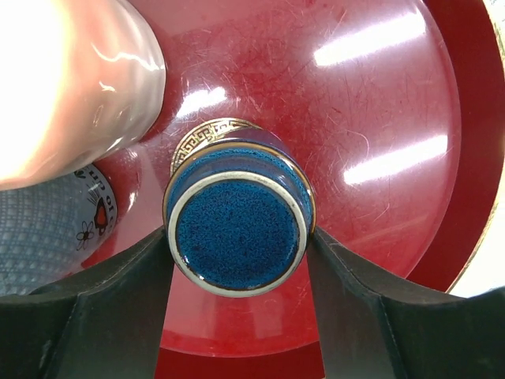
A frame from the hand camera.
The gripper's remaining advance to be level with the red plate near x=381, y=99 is 7.2 cm.
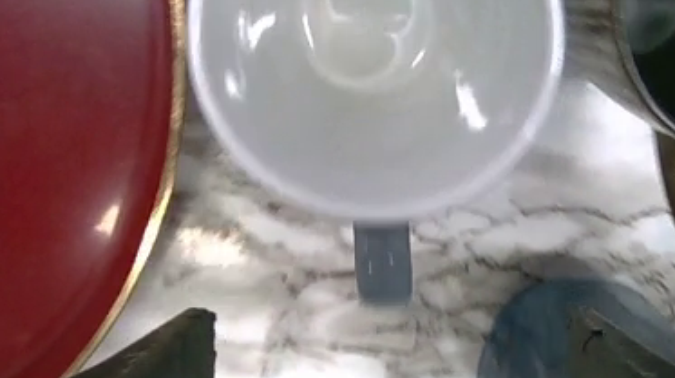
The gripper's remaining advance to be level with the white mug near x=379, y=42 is 9.8 cm.
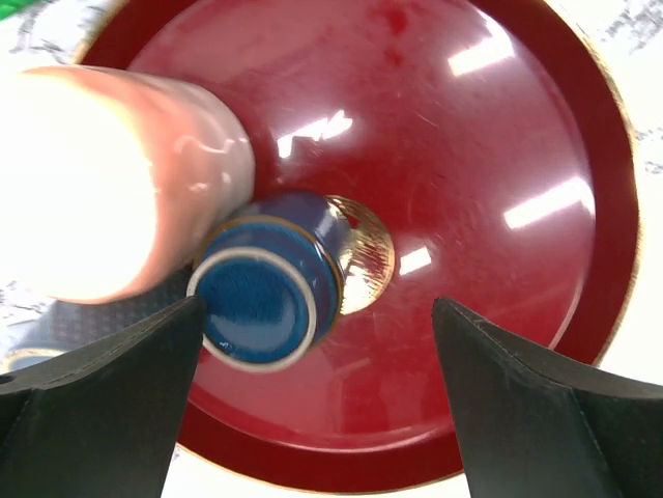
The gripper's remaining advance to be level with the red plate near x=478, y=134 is 9.2 cm.
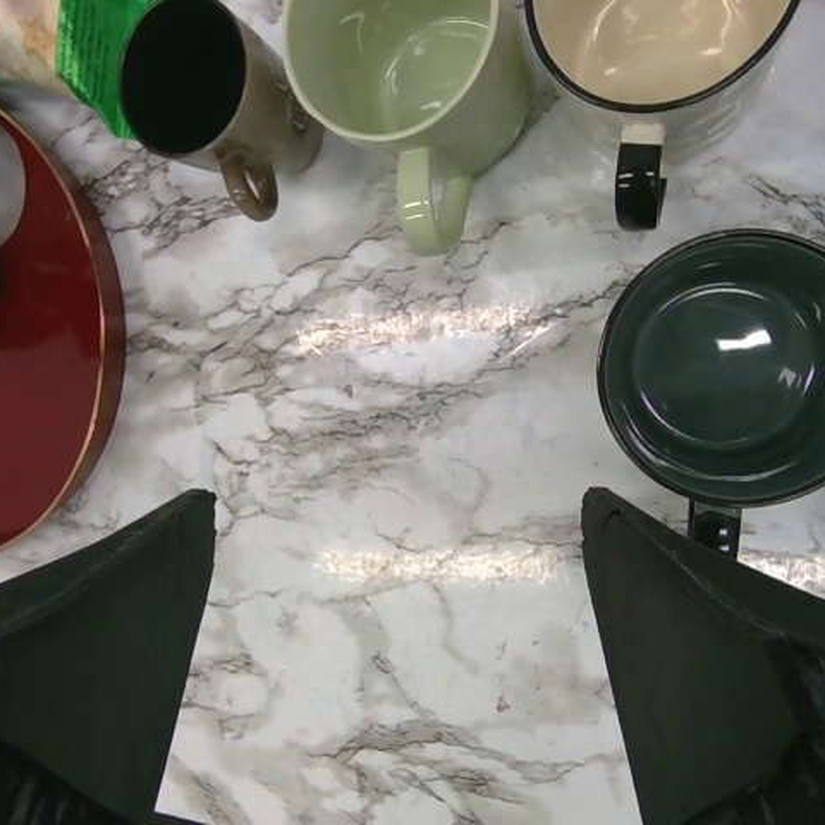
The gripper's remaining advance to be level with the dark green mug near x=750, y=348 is 12.5 cm.
